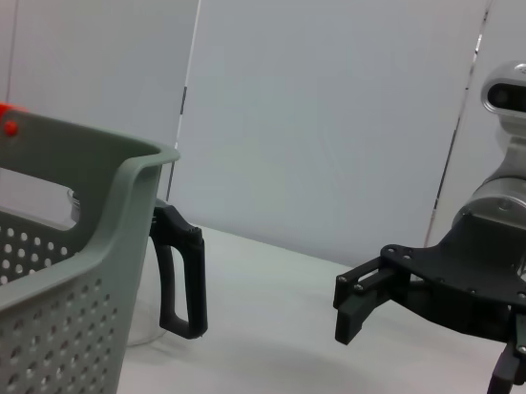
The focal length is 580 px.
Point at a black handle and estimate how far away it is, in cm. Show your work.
Location: (170, 231)
Opposite edges: (173, 206), (187, 338)
Size in the image = sqrt((187 - 173)^2 + (338 - 206)^2) = 133 px
True size: about 10.7 cm
Depth = focal length * true size / size in the image = 580 * 10.7 / 133 = 46.7 cm
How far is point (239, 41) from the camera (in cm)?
82.4
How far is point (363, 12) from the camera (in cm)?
76.5
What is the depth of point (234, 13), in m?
0.820
